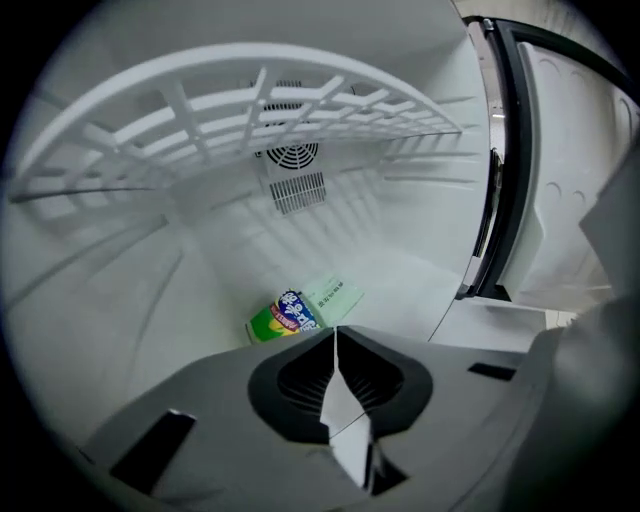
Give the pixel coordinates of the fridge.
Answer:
(120,299)

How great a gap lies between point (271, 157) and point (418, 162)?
22.7 cm

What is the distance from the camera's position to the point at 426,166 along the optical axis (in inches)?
7.84

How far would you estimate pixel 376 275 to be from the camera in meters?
0.271

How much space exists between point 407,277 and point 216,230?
0.300m

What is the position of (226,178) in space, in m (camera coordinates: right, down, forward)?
(-0.110, -0.082, 0.139)

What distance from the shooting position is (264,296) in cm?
21.8

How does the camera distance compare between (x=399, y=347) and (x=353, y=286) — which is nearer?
(x=399, y=347)

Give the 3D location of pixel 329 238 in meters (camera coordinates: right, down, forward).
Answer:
(0.005, -0.025, 0.253)

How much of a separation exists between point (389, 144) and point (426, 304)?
11.10 inches

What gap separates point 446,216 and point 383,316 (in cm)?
19.2

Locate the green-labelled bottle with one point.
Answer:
(293, 314)

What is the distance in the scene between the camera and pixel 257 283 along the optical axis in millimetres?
205

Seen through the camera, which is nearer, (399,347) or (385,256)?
(399,347)

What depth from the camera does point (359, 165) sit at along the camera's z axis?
0.229 m

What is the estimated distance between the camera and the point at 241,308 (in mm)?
194

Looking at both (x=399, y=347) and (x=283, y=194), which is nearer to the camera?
(x=399, y=347)

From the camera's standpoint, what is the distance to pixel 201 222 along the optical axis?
0.139 m

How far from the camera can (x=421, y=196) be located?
0.760 feet
